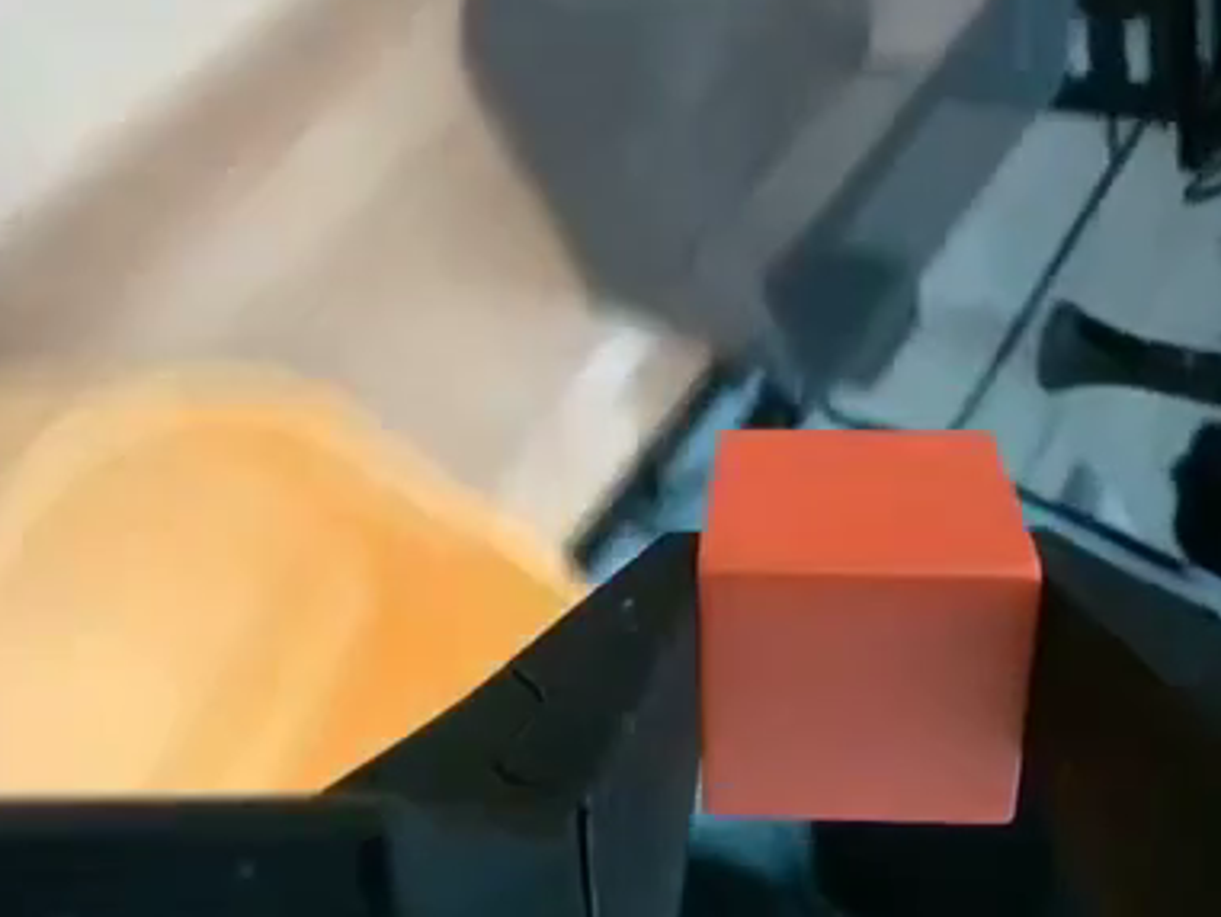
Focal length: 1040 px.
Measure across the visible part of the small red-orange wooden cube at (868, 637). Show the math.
Physical span ≈ 3.8 cm
Edge pixels: (865, 817), (872, 433)
Apparent span = sqrt((872 - 865)^2 + (817 - 433)^2) = 384 px
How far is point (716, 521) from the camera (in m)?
0.10
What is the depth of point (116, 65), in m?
0.21
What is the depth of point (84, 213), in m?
0.21
